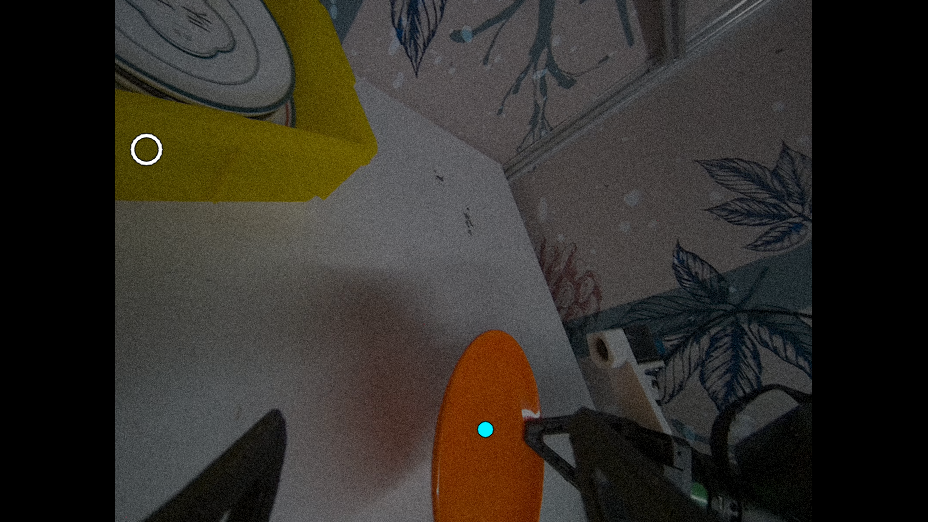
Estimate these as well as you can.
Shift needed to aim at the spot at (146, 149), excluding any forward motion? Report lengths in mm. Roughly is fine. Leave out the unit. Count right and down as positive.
-150, -64

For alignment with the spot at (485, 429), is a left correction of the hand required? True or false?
False

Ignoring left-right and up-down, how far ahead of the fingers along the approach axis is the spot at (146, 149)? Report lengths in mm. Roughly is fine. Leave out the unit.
107

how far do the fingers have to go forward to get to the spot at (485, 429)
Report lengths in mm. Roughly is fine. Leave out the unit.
83

